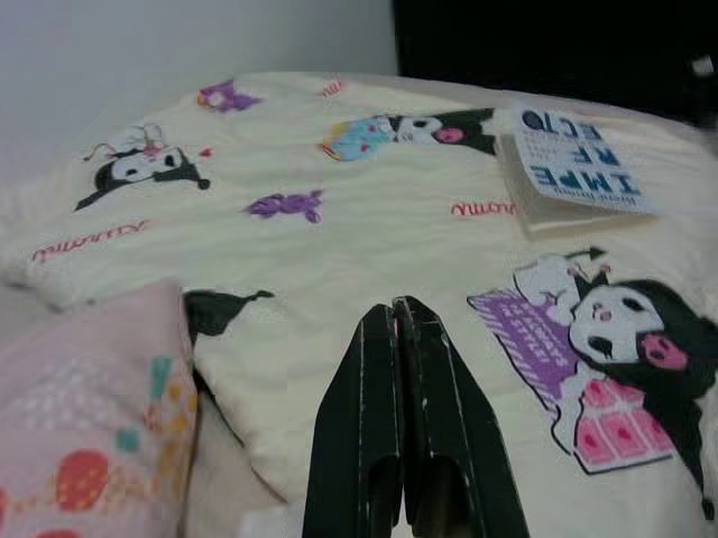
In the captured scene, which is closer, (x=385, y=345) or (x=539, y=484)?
(x=385, y=345)

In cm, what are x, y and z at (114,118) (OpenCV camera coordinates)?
(-44.5, -27.2, 83.0)

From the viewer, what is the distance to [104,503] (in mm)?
300

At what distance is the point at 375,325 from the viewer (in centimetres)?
9.3

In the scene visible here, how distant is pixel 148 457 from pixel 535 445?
0.289 metres

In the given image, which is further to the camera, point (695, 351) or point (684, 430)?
point (695, 351)

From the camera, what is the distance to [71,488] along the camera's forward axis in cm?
29.9

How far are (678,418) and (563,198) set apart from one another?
26.4 cm

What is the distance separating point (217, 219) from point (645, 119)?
26.05 inches

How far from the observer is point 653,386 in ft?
1.293

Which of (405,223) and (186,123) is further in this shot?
(186,123)

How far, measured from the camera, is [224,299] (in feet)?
1.581

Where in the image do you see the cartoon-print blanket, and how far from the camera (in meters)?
(370, 224), 0.599 meters

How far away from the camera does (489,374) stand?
409 mm

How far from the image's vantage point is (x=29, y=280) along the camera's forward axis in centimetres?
63.4

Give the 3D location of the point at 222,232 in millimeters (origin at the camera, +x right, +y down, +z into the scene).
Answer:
(-184, -48, 612)

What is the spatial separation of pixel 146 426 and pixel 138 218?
0.407 m

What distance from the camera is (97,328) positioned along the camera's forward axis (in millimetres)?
382
